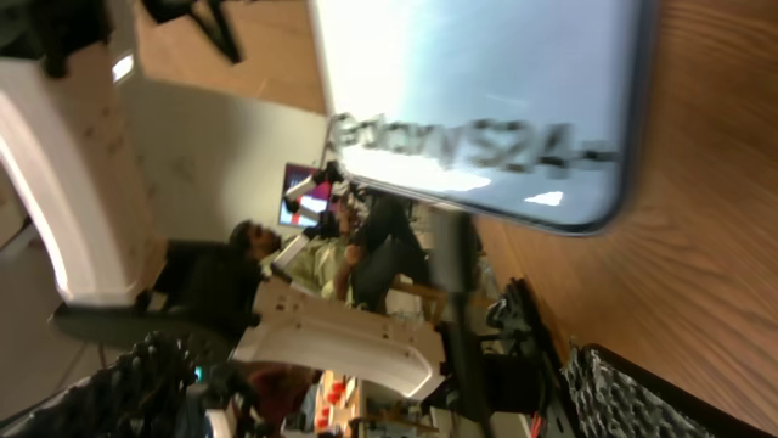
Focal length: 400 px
Estimate the left/right move needed to align the gripper with the phone at [484, 91]. Tell me briefly.
From here, 17 mm right.
How far up or down in the gripper frame must the TCP shift to be aligned with the phone at [484, 91]? Tell me briefly.
63 mm up in the wrist view.
